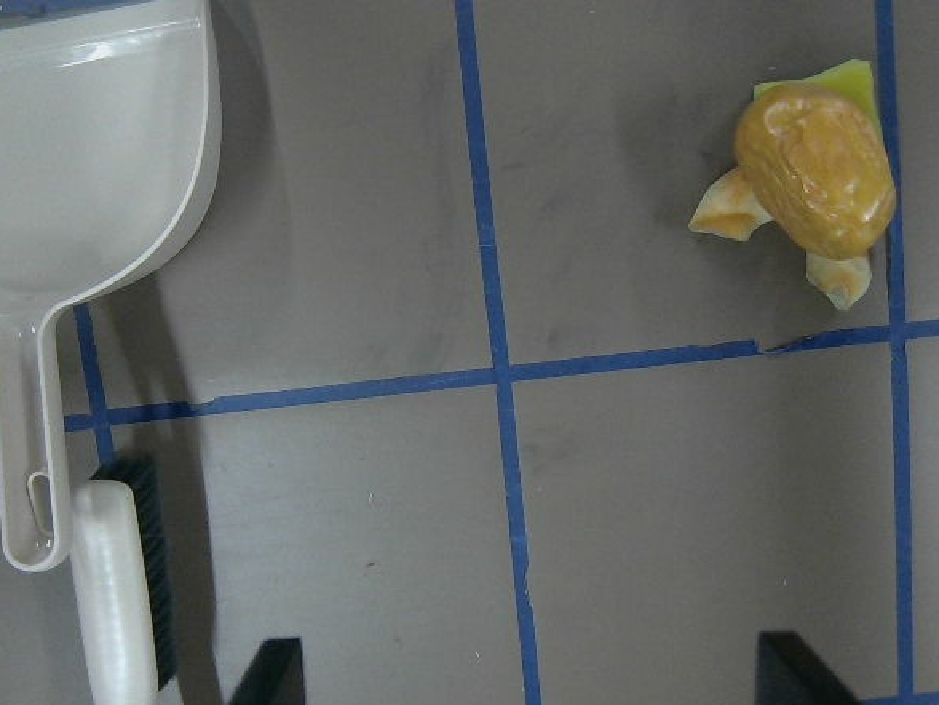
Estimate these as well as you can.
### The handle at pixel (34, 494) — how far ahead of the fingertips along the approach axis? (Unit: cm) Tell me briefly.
Looks like 20.5 cm.

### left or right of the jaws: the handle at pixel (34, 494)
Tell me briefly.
Should be left.

